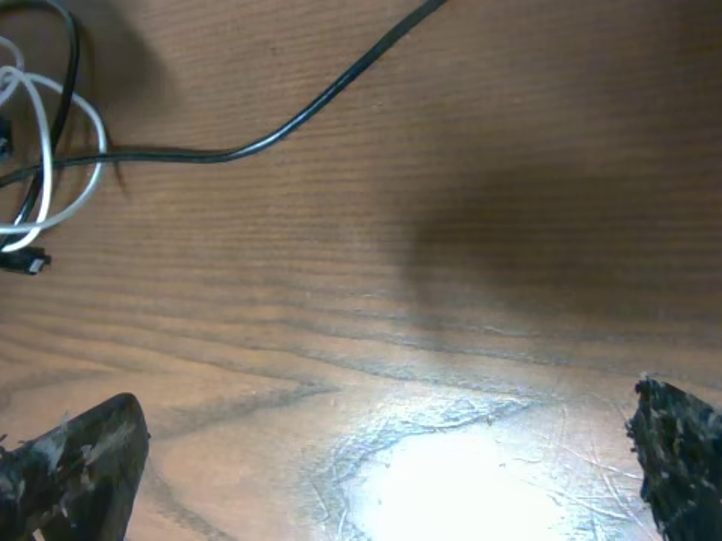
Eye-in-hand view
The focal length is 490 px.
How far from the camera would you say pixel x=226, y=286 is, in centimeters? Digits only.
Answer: 21.4
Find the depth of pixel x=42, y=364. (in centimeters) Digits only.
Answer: 25.2
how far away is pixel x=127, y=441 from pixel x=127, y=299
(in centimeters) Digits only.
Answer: 16.1
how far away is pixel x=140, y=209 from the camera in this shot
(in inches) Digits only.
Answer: 9.3
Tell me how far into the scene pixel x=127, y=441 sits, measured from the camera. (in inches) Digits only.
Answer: 3.5
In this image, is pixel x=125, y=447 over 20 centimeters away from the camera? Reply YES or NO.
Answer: NO
